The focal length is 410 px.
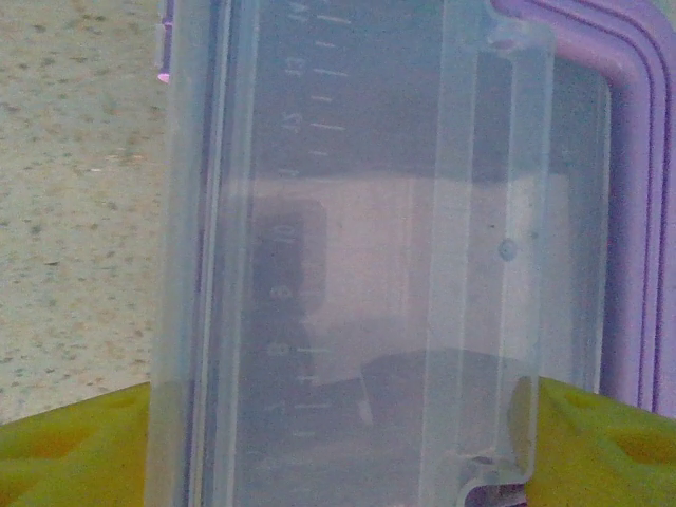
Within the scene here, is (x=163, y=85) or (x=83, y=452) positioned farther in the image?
(x=163, y=85)

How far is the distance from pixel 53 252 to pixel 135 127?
0.221ft

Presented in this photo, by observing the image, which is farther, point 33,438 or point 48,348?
point 48,348

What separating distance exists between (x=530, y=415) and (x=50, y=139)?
21.2cm

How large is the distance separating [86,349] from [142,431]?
0.136 meters

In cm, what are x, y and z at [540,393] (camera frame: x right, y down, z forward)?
(4.0, 2.8, 8.0)

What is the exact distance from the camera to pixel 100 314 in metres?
0.185

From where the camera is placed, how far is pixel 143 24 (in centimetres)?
19.0

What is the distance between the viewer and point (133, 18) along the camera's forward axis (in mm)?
189

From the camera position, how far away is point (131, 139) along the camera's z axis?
0.188m

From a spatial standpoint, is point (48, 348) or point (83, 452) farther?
point (48, 348)

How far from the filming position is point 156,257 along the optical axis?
7.46 inches

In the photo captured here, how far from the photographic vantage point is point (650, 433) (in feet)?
0.223

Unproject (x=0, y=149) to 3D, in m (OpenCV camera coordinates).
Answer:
(-0.148, -0.045, 0.179)

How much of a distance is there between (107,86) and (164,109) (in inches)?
1.05

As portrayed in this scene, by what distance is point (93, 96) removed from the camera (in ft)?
0.609

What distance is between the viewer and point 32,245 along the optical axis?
7.11 inches

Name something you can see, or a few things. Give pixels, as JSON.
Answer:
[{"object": "clear lid", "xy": [349, 243]}]
